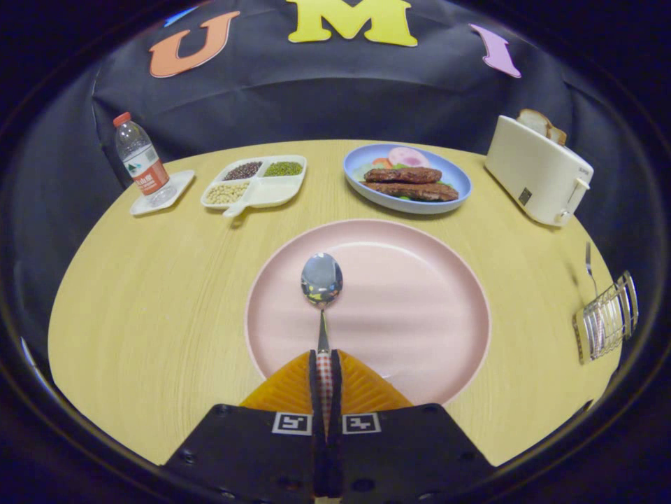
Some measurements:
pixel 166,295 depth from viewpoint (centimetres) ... 19.4
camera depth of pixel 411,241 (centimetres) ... 22.2
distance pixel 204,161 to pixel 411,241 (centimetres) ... 49.9
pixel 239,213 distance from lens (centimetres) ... 25.5
